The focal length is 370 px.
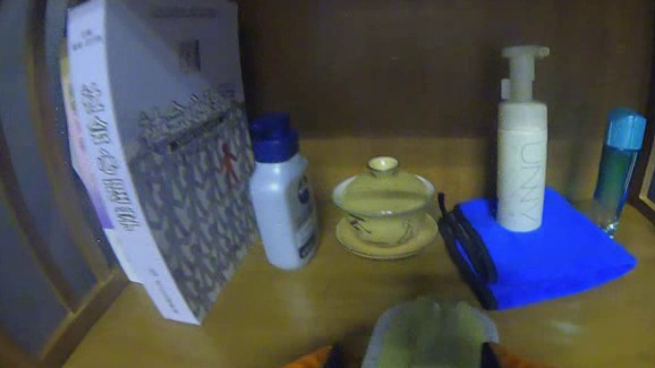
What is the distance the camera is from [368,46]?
0.328 m

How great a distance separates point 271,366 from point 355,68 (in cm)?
29.5

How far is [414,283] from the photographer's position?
0.263 m

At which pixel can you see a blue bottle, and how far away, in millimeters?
[617, 165], 241 millimeters

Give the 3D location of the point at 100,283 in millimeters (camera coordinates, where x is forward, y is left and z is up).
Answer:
(258, 196, -89)

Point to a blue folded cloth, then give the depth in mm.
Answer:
(552, 256), 236 mm

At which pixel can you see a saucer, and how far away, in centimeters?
(397, 251), 28.2 centimeters

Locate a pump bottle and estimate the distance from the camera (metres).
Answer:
[521,154], 0.264 metres

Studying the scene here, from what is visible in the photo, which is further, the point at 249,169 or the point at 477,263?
the point at 249,169

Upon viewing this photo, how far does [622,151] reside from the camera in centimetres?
23.0

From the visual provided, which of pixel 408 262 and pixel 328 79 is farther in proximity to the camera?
pixel 328 79

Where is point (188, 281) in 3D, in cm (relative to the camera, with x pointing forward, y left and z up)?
(23.6, 9.8, -7.4)

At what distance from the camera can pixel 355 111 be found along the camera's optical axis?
0.358 metres

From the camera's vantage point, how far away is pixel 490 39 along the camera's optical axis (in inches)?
11.85

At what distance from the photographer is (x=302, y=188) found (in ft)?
0.914

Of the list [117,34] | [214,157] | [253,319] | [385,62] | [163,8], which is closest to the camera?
[117,34]

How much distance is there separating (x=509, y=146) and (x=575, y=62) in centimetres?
14.5

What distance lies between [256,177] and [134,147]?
0.095 metres

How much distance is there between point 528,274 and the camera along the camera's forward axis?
22.4 centimetres

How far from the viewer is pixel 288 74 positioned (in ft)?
1.160

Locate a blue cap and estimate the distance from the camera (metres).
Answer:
(274, 137), 0.253 metres

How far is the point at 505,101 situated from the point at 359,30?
0.156 metres
